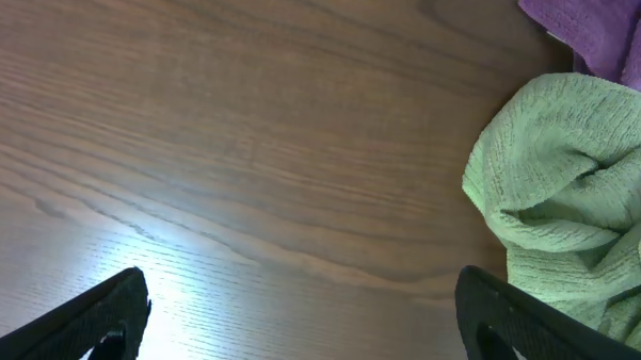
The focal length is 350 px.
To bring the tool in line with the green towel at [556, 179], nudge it right.
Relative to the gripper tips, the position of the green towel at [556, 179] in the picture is higher.
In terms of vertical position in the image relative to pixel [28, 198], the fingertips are further down.
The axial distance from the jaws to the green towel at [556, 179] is 0.172 metres.
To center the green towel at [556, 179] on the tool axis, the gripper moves 0.204 metres to the right and 0.051 metres down.
